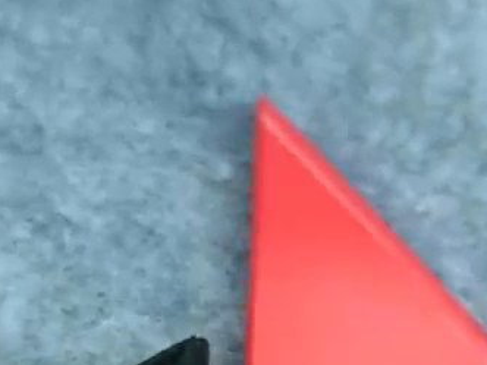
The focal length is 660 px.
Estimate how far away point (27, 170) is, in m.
0.110
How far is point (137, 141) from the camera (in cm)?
10.6
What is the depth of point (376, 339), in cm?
11.1
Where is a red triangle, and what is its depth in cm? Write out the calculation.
Position in the image: (364, 354)
Edges: (249, 313), (479, 324)
Size in the image = sqrt((479 - 249)**2 + (324 - 313)**2) = 230 px
True size ~ 3.9 cm
Distance = focal length * true size / size in the image = 660 * 3.9 / 230 = 11.2 cm
